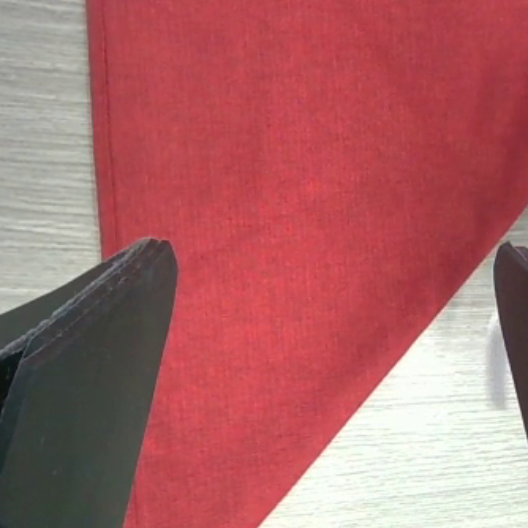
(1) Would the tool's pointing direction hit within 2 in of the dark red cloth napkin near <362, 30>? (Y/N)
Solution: N.
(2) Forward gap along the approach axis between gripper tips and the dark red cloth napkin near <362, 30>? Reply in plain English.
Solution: Looking down the gripper's axis, the fingertips are behind the dark red cloth napkin near <362, 30> by 227 mm.
